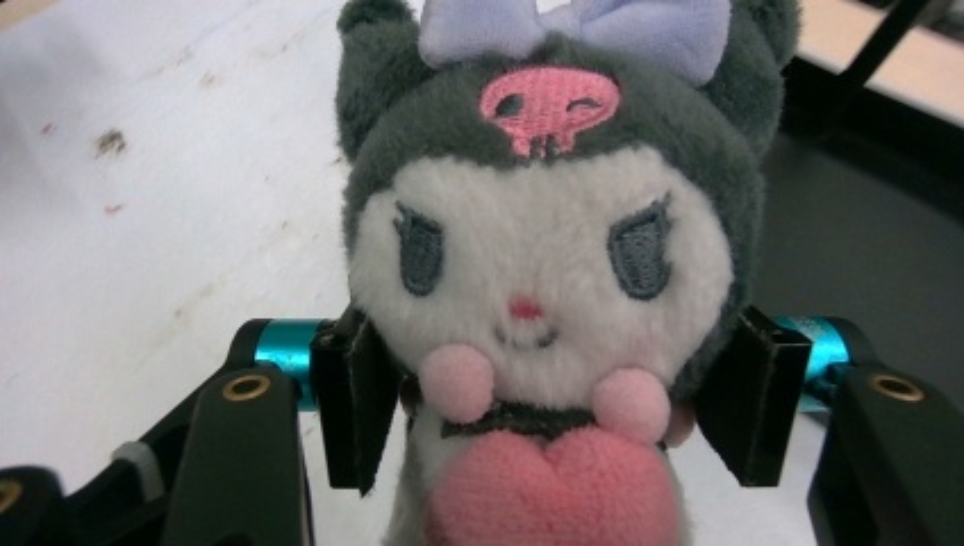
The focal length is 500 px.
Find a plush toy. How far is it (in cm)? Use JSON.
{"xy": [558, 133], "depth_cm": 5.4}
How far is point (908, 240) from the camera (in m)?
0.238
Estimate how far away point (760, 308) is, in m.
0.230
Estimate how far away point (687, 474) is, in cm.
20.2
